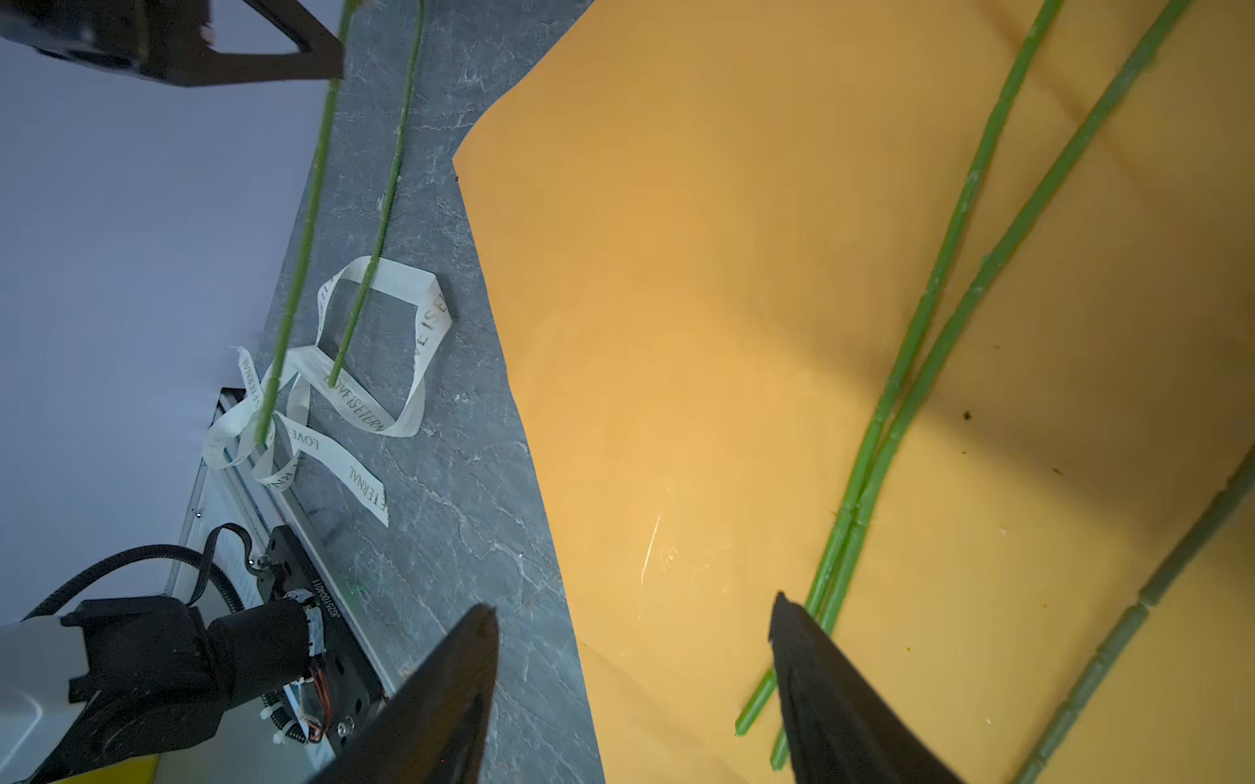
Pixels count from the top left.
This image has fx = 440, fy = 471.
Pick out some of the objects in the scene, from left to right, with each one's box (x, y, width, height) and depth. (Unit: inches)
1. white printed ribbon: [203, 256, 249, 270], 18.2 in
2. orange paper sheet: [456, 0, 799, 784], 8.6 in

